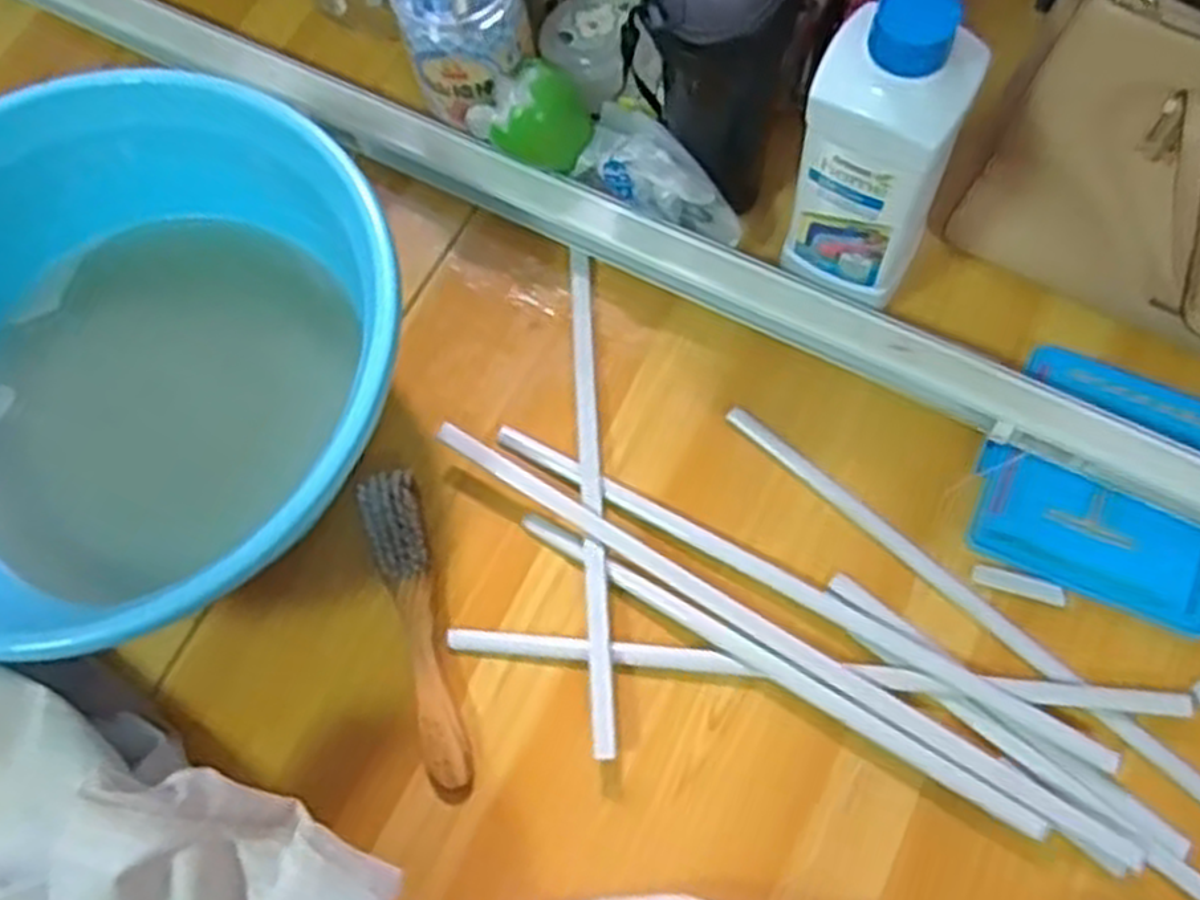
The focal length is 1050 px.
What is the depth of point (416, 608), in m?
0.636
